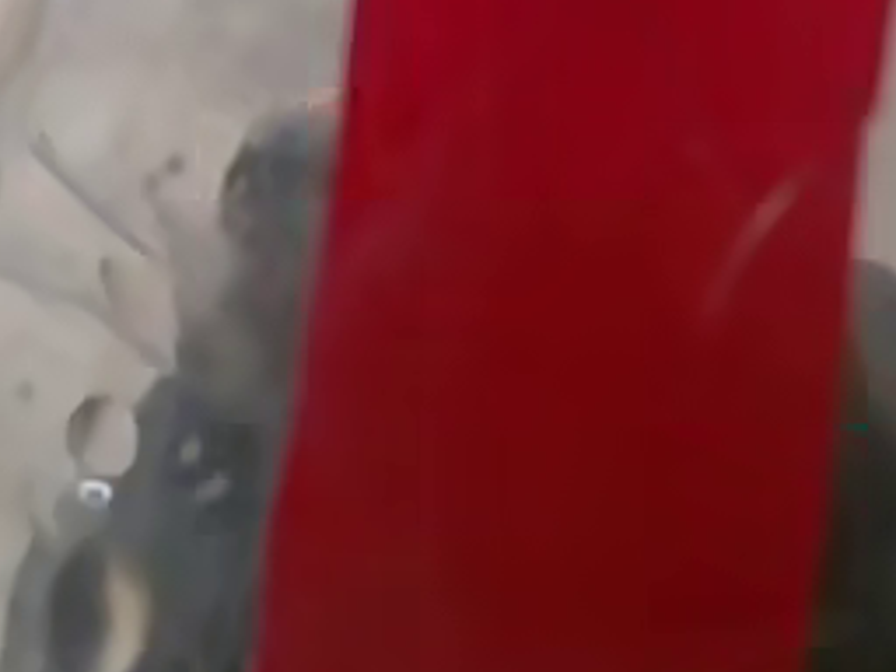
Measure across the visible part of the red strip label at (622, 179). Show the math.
Real size ≈ 2.6 cm
Edge pixels: (337, 147), (855, 206)
Size in pixels = sqrt((855 - 337)^2 + (206 - 147)^2) = 521 px
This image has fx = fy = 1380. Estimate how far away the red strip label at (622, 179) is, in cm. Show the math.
Depth = focal length * real size / size in pixels = 1380 * 2.6 / 521 = 6.9 cm
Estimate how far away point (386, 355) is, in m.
0.069
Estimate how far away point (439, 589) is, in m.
0.065
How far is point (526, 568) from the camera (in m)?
0.065
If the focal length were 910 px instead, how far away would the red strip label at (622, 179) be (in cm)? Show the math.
Depth = focal length * real size / size in pixels = 910 * 2.6 / 521 = 4.5 cm
